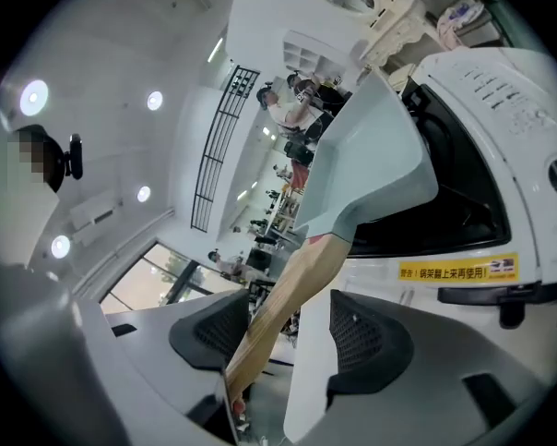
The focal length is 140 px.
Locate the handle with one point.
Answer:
[288,304]

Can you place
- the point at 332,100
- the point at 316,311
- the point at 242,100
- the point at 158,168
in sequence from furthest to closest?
the point at 158,168 > the point at 242,100 > the point at 332,100 > the point at 316,311

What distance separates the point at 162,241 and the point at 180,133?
3.732 metres

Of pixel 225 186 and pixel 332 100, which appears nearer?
pixel 332 100

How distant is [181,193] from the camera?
4.576 metres

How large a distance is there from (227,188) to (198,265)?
2.784 m

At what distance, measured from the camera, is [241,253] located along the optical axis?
5233 mm

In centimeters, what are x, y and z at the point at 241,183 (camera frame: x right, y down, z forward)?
(-141.8, -150.4, 510.4)

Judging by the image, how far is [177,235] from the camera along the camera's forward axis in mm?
4575

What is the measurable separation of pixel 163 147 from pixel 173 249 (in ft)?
11.277

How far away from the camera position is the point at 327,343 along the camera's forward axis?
228 mm

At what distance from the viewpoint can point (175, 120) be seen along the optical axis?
3.300 metres

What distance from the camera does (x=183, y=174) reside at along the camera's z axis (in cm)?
424.7

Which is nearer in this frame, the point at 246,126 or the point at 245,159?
the point at 246,126

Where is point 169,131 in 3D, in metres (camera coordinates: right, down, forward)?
(-3.497, -2.903, 3.340)

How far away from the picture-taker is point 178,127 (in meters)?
3.554

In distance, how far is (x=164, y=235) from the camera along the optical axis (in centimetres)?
432.7

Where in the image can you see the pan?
(371, 164)

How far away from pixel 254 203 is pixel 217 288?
4221 mm
